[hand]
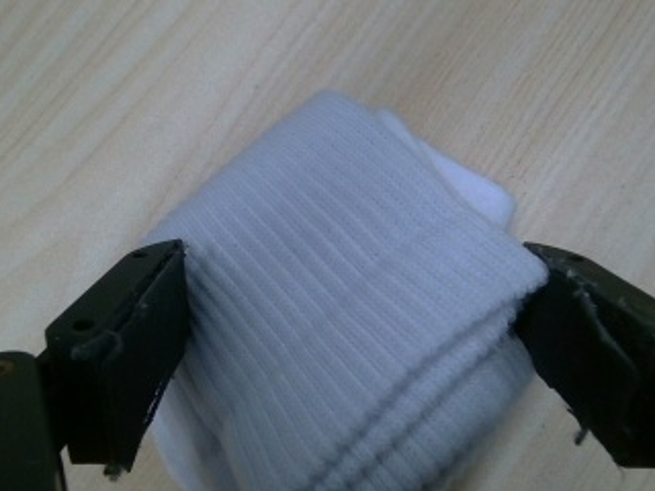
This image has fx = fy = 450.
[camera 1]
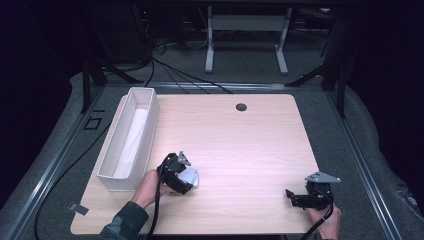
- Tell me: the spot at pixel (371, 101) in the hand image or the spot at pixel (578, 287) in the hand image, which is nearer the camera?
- the spot at pixel (578, 287) in the hand image
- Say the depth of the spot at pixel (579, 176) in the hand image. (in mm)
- 128 mm
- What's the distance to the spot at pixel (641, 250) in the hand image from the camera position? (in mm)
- 125 mm
